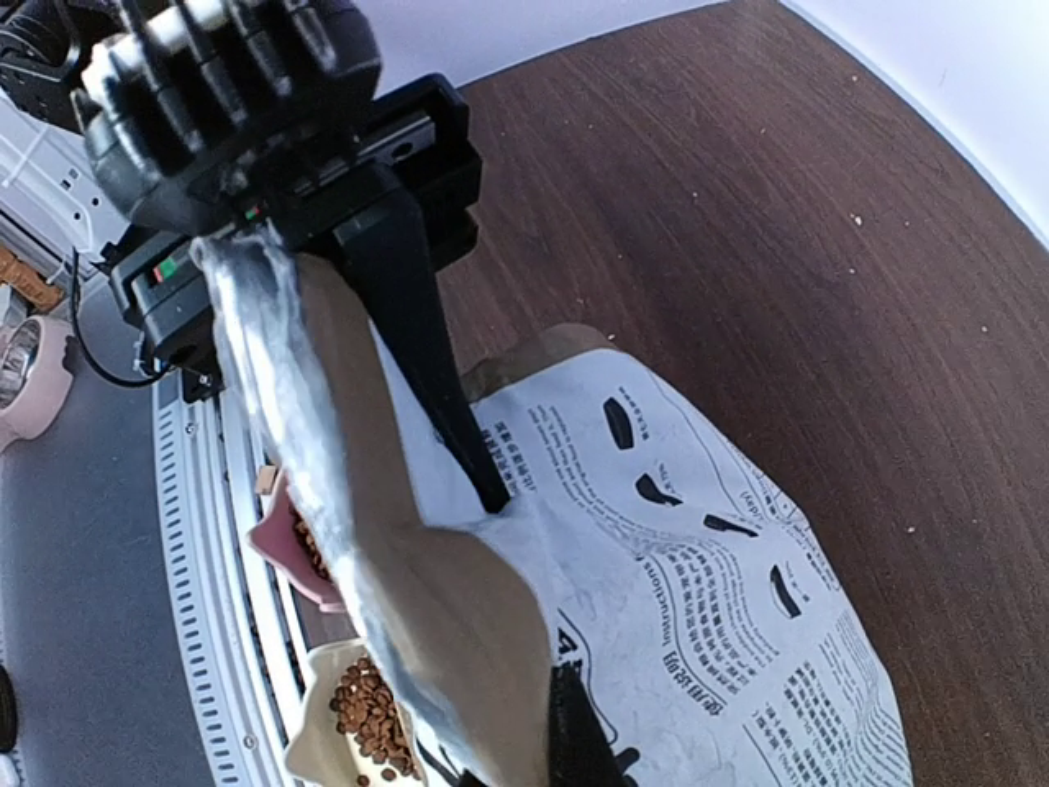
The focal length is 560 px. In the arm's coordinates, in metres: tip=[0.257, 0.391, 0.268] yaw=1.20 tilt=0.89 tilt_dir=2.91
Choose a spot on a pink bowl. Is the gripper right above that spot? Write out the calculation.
Pink bowl: pixel (274, 540)
Where the gripper would land: (613, 657)
Offset right in the picture ≈ -0.207 m
Offset up in the picture ≈ 0.068 m
Picture right, in the arm's axes = (cos(yaw), sin(yaw)) = (cos(1.20), sin(1.20)) = (0.362, 0.932)
Picture up, in the arm's axes = (-sin(yaw), cos(yaw)) = (-0.932, 0.362)
Move = offset right · picture right + offset up · picture up = -0.207 · (0.362, 0.932) + 0.068 · (-0.932, 0.362) = (-0.138, -0.168) m
New position = tip + move = (0.257, 0.391) + (-0.138, -0.168) = (0.119, 0.223) m
Length of the move = √((-0.138)² + (-0.168)²) = 0.217 m
Lined up (within 0.02 m)? 0.217 ≥ 0.02, so no
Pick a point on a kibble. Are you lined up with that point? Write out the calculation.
Kibble: pixel (363, 704)
Where the gripper would land: (613, 657)
Offset right in the picture ≈ -0.153 m
Offset up in the picture ≈ -0.034 m
Picture right, in the arm's axes = (cos(yaw), sin(yaw)) = (cos(1.20), sin(1.20)) = (0.362, 0.932)
Picture up, in the arm's axes = (-sin(yaw), cos(yaw)) = (-0.932, 0.362)
Move = offset right · picture right + offset up · picture up = -0.153 · (0.362, 0.932) + (-0.034) · (-0.932, 0.362) = (-0.024, -0.155) m
New position = tip + move = (0.257, 0.391) + (-0.024, -0.155) = (0.233, 0.236) m
Length of the move = √((-0.024)² + (-0.155)²) = 0.157 m
Lined up (within 0.02 m)? 0.157 ≥ 0.02, so no
